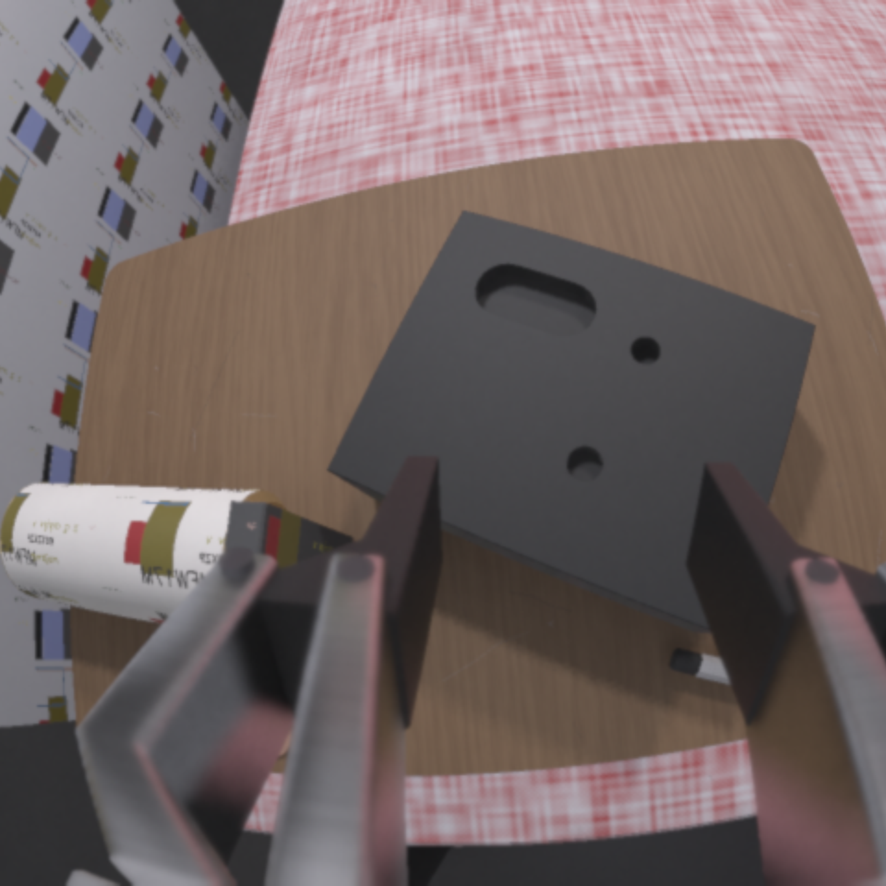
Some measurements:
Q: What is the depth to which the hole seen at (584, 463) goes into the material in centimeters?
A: 0.5
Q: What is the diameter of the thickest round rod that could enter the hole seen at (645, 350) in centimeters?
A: 1.0
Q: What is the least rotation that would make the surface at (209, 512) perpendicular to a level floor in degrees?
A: 56
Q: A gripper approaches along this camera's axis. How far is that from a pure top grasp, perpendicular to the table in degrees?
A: 21
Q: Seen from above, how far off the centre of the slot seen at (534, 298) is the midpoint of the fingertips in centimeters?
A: 8.4
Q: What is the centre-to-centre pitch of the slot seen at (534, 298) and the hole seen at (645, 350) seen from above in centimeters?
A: 4.0
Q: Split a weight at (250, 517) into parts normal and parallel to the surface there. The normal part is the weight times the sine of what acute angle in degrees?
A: 90
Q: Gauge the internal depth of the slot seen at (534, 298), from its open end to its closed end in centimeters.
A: 0.8
